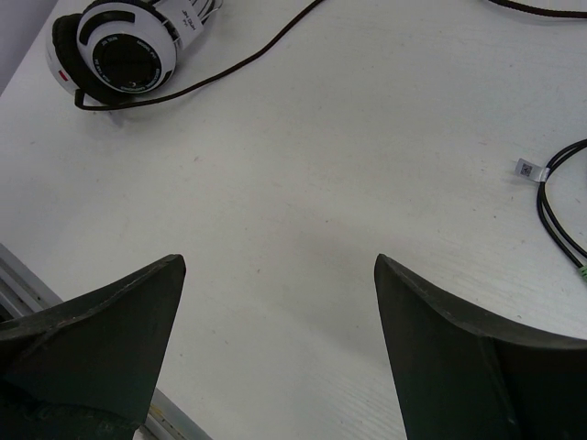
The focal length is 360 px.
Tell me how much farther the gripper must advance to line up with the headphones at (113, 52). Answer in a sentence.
Only counting the approach direction, the headphones at (113, 52) is forward of the fingertip plane by 28.2 centimeters.
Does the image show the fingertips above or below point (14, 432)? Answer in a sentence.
The fingertips appear above point (14, 432) in the image.
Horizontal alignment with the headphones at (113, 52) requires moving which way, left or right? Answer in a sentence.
Compared with the jaws, the headphones at (113, 52) is off to the left.
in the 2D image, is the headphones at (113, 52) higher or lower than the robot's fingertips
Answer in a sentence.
In the 2D image, the headphones at (113, 52) appears higher than the robot's fingertips.
